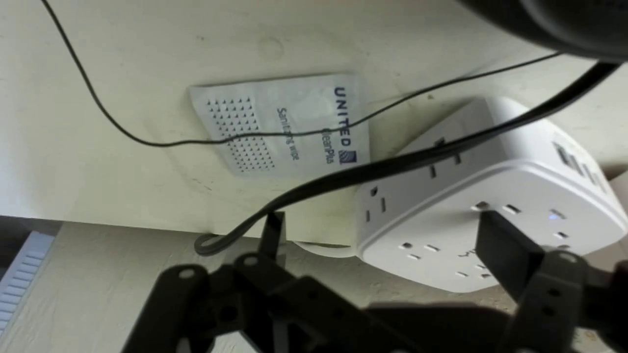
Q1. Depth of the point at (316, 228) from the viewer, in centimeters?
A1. About 25.3 centimeters.

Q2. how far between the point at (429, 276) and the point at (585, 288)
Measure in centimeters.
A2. It comes to 10.8 centimeters.

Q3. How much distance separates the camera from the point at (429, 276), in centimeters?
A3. Somewhere near 20.8 centimeters.

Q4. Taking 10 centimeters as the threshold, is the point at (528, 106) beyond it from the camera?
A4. Yes.

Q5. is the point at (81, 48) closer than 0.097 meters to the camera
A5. No.

